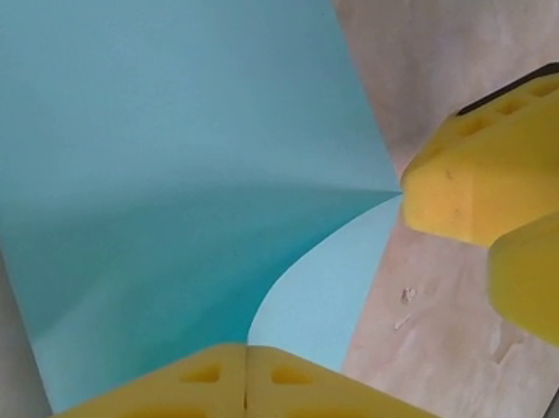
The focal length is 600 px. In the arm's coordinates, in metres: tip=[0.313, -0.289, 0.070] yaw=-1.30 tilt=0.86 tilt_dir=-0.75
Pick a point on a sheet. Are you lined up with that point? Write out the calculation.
Sheet: pixel (146, 93)
Where the gripper would land if lowered straight down: (82, 306)
Error right in the image ≈ 0.018 m
Error up in the image ≈ 0.048 m
Image right, in the arm's axes = (cos(yaw), sin(yaw)) = (cos(-1.30), sin(-1.30)) = (0.267, -0.964)
Image up, in the arm's axes = (-sin(yaw), cos(yaw)) = (0.964, 0.267)
Move = error right · image right + error up · image up = 0.018 · (0.267, -0.964) + 0.048 · (0.964, 0.267) = (0.051, -0.005) m
Target = tip + move = (0.313, -0.289) + (0.051, -0.005) = (0.364, -0.294) m
Distance to move = √(0.051² + (-0.005)²) = 0.051 m
Lined up (within 0.02 m)? 0.051 ≥ 0.02, so no
